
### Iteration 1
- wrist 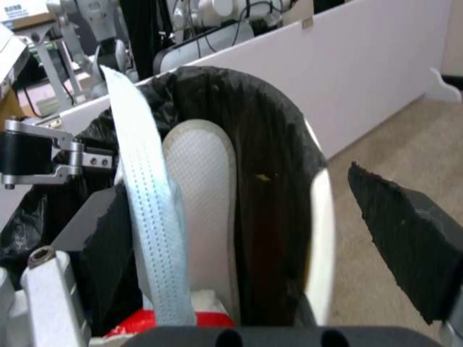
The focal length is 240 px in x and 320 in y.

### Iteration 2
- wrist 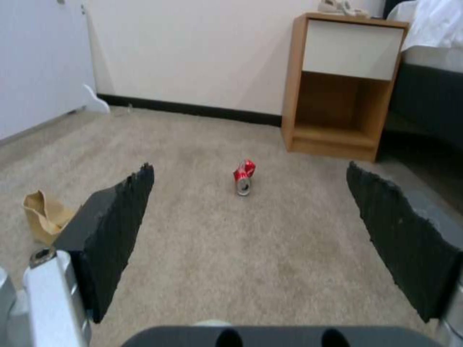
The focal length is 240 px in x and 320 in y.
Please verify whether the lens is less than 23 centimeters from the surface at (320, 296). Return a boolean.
False
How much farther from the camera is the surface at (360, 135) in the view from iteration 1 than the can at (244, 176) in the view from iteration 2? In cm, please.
23.0 centimeters.
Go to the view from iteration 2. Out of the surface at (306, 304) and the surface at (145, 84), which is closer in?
The surface at (306, 304).
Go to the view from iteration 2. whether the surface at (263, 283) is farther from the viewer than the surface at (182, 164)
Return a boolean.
False
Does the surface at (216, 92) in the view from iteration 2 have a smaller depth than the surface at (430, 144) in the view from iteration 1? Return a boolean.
False
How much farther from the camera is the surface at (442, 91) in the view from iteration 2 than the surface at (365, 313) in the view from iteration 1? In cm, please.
25.3 centimeters.
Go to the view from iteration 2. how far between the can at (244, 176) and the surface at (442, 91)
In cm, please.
69.0 centimeters.
